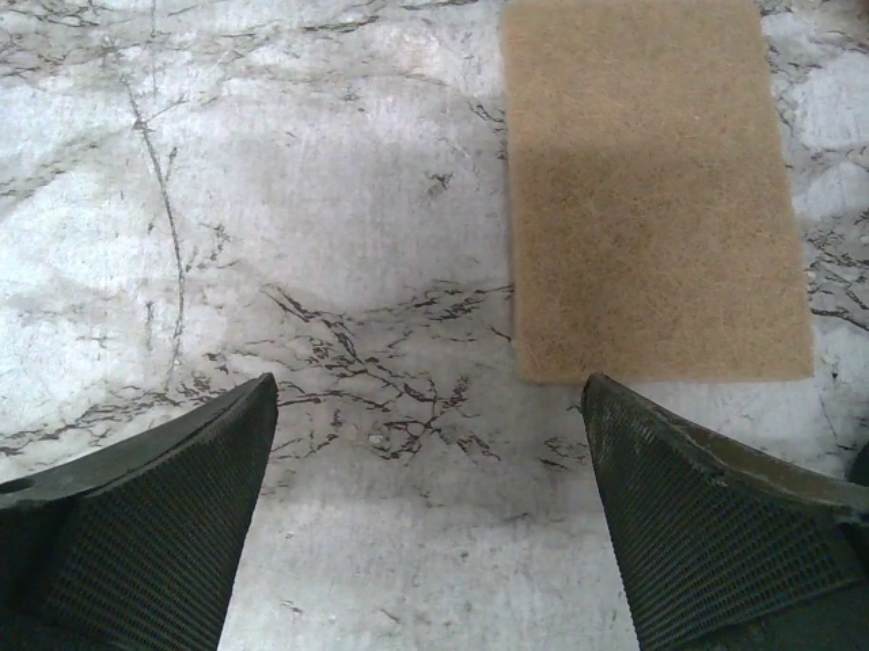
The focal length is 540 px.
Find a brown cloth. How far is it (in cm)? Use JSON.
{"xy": [656, 244], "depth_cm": 18.3}
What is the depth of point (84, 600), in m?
0.070
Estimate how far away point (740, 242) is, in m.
0.183
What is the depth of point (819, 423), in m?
0.175
